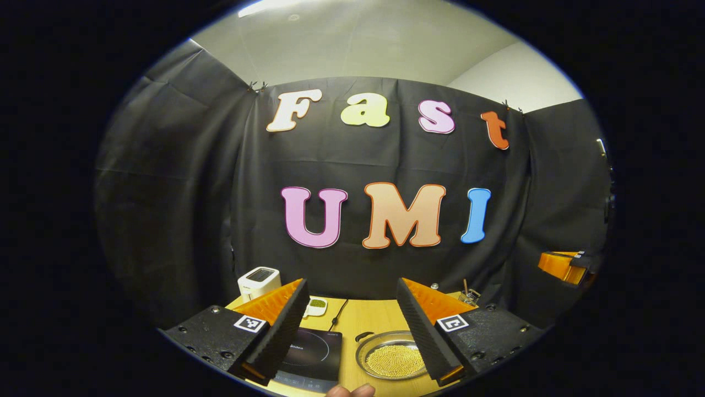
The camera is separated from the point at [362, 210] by 73 centimetres.
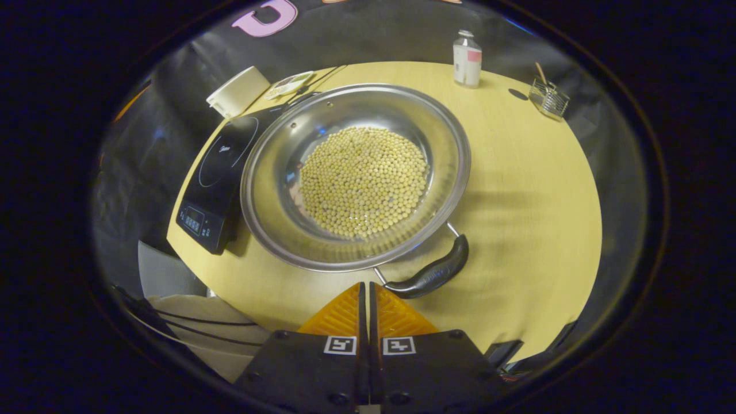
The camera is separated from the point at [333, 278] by 21 centimetres.
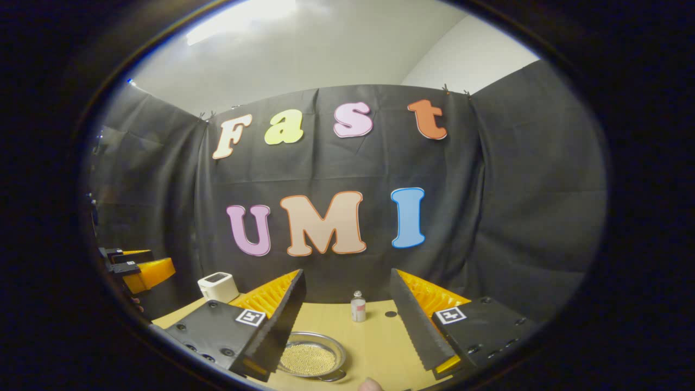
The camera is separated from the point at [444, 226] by 75 centimetres.
